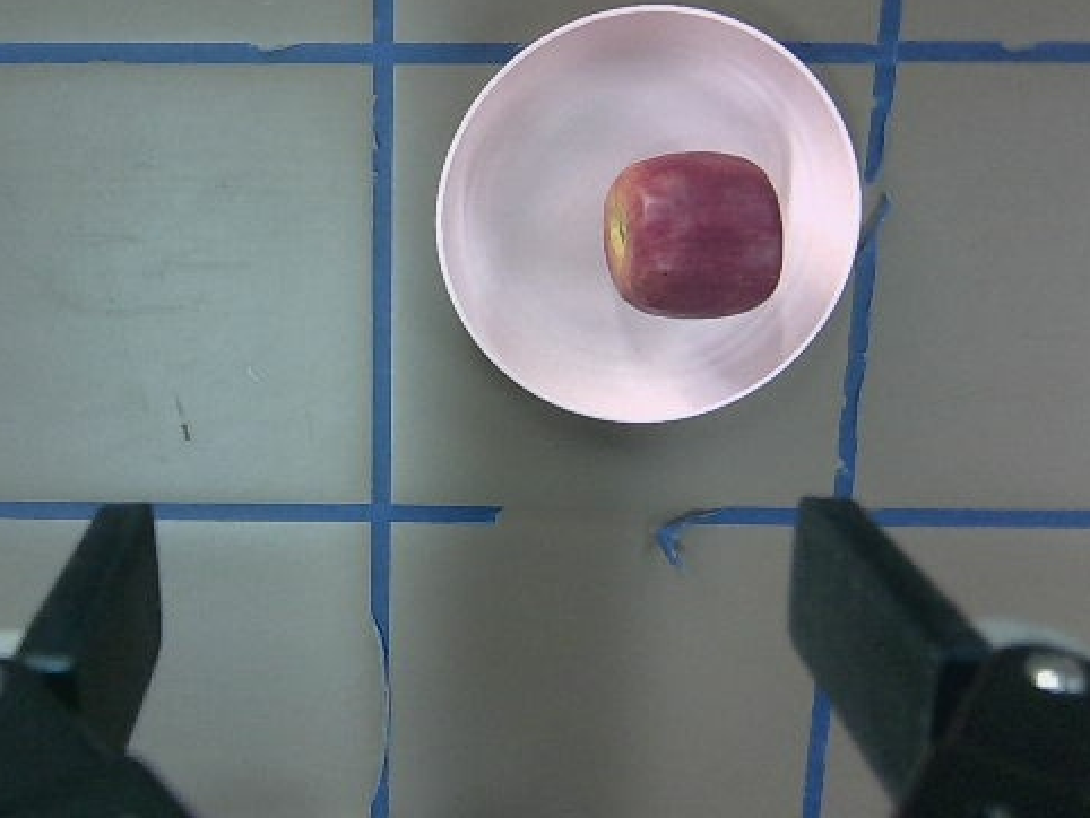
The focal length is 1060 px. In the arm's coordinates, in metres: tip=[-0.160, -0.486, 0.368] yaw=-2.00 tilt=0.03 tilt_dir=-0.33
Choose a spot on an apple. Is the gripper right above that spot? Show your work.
Apple: pixel (690, 218)
Where the gripper would land: (439, 227)
Error right in the picture ≈ 0.104 m
Error up in the picture ≈ 0.008 m
Picture right, in the arm's axes = (cos(yaw), sin(yaw)) = (cos(-2.00), sin(-2.00)) = (-0.416, -0.909)
Picture up, in the arm's axes = (-sin(yaw), cos(yaw)) = (0.909, -0.416)
Move = error right × picture right + error up × picture up = 0.104 × (-0.416, -0.909) + 0.008 × (0.909, -0.416) = (-0.036, -0.098) m
New position = tip + move = (-0.160, -0.486) + (-0.036, -0.098) = (-0.196, -0.584) m
Distance to move = √((-0.036)² + (-0.098)²) = 0.104 m
Lined up (within 0.02 m)? 0.104 ≥ 0.02, so no
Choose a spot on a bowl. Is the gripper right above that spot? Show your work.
Bowl: pixel (616, 89)
Where the gripper would land: (439, 227)
Error right in the picture ≈ 0.084 m
Error up in the picture ≈ 0.061 m
Picture right, in the arm's axes = (cos(yaw), sin(yaw)) = (cos(-2.00), sin(-2.00)) = (-0.416, -0.909)
Picture up, in the arm's axes = (-sin(yaw), cos(yaw)) = (0.909, -0.416)
Move = error right × picture right + error up × picture up = 0.084 × (-0.416, -0.909) + 0.061 × (0.909, -0.416) = (0.021, -0.102) m
New position = tip + move = (-0.160, -0.486) + (0.021, -0.102) = (-0.139, -0.588) m
Distance to move = √(0.021² + (-0.102)²) = 0.104 m
Lined up (within 0.02 m)? 0.104 ≥ 0.02, so no
